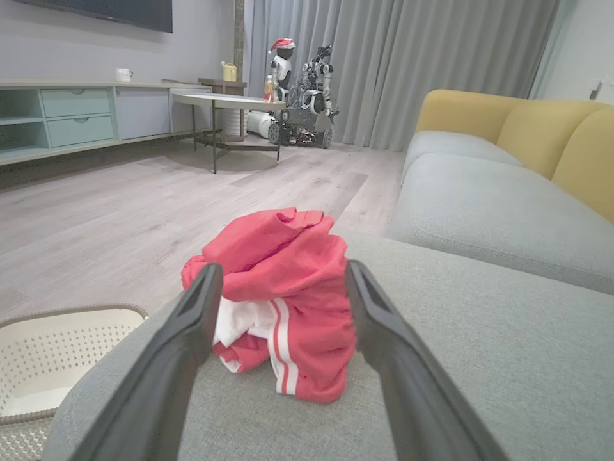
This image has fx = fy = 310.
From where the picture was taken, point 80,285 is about 86.0cm away.
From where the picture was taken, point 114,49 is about 208.8cm away.
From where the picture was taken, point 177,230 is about 125.5cm away.
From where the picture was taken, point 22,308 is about 73.5cm away.
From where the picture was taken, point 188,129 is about 250.6cm away.
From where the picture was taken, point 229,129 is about 333.9cm away.
